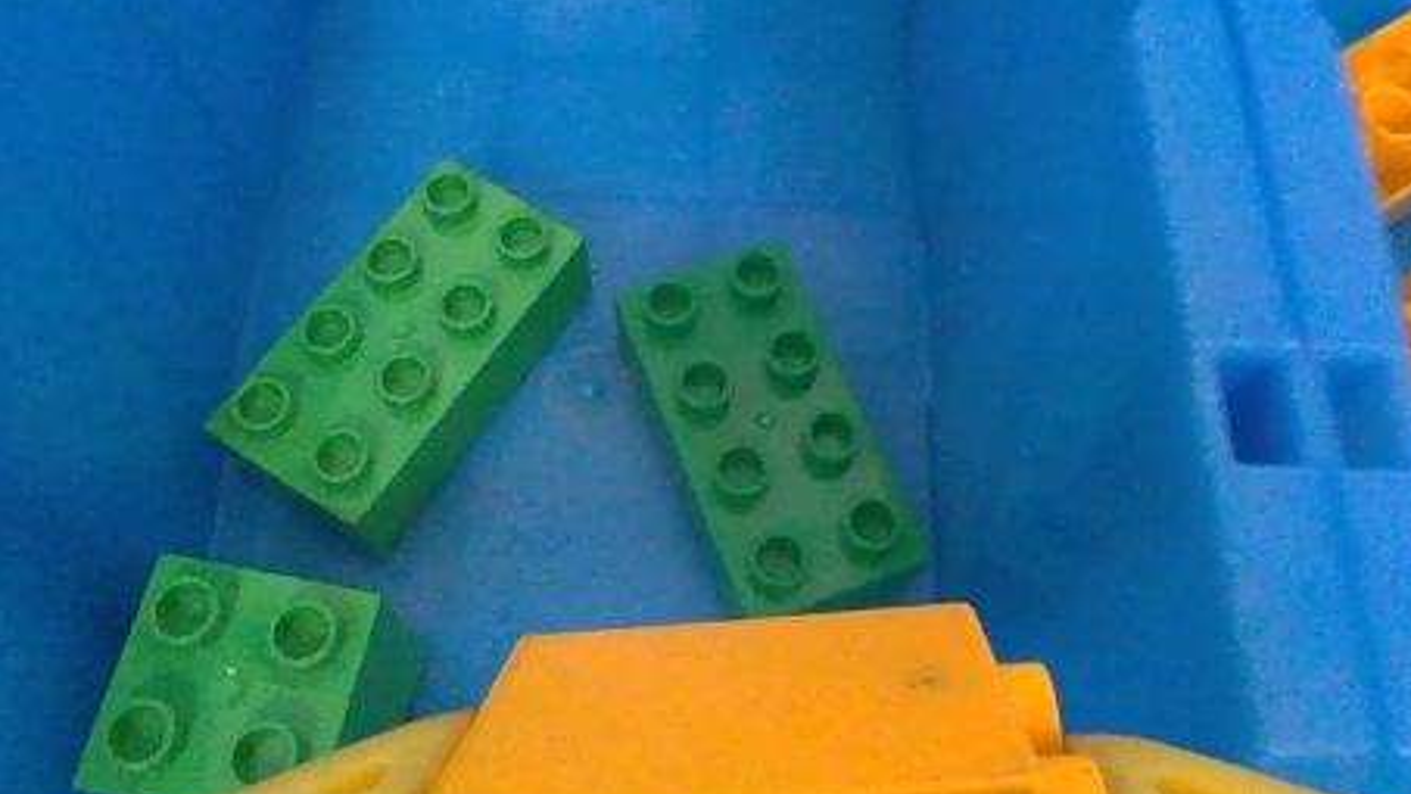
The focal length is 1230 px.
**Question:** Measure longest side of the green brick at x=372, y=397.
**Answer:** about 6.2 centimeters

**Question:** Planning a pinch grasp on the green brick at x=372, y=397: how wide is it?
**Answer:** about 3.5 centimeters

